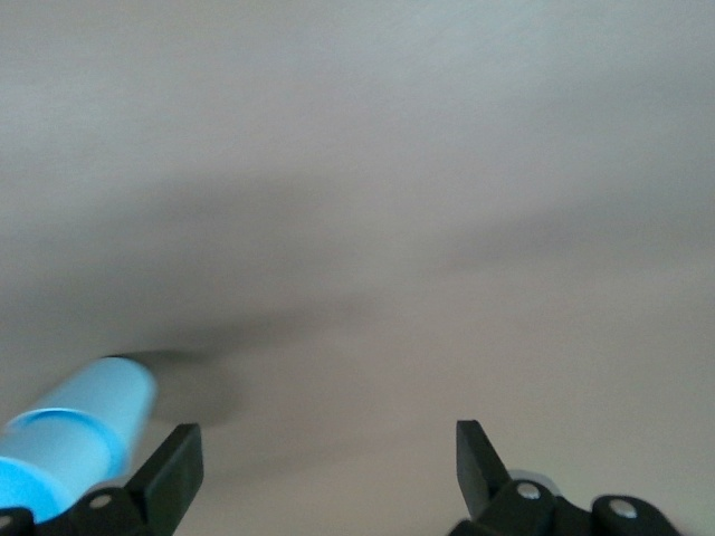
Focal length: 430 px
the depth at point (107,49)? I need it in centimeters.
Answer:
27.6
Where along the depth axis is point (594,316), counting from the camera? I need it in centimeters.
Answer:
36.7
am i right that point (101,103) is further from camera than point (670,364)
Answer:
No.
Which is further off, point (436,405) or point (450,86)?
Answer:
point (436,405)
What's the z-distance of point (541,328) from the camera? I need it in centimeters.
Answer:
36.8
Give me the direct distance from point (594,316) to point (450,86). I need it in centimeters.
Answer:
22.7
